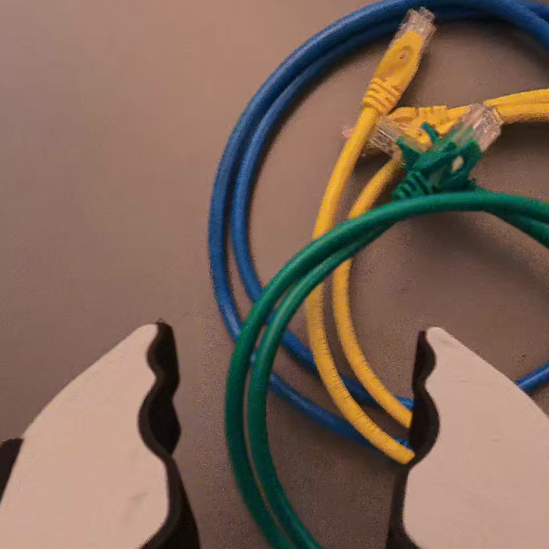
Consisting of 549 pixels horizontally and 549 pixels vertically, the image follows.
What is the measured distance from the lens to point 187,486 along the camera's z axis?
76 mm

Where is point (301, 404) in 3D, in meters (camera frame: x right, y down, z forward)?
(0.010, 0.050, 0.182)

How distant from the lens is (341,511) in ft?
0.619

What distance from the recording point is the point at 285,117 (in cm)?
21.3

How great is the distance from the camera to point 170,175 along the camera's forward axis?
0.216 m

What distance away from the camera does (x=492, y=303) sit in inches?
7.57

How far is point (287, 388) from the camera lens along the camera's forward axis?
0.185m

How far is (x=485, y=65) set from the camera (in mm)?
204

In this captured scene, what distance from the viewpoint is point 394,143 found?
18.6cm

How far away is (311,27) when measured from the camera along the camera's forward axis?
215 mm
